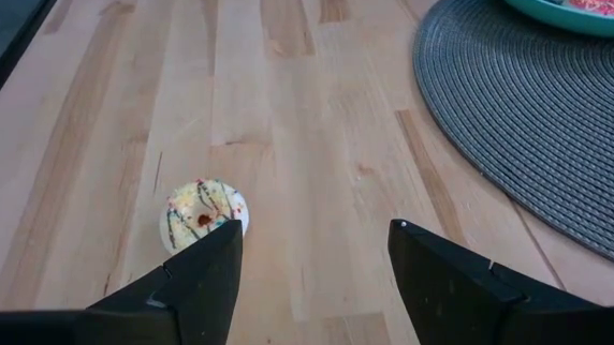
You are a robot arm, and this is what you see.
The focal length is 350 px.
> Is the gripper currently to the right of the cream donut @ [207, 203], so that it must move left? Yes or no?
yes
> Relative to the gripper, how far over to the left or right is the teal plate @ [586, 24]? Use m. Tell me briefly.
Should be 0.21 m to the right.
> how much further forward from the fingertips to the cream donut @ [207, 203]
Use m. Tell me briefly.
Looks like 0.08 m.
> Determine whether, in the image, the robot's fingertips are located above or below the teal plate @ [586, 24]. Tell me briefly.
The robot's fingertips appear below the teal plate @ [586, 24] in the image.
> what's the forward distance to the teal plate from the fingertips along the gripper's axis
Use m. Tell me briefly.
Around 0.18 m to go.
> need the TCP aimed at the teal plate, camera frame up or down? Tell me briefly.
I'd say up.
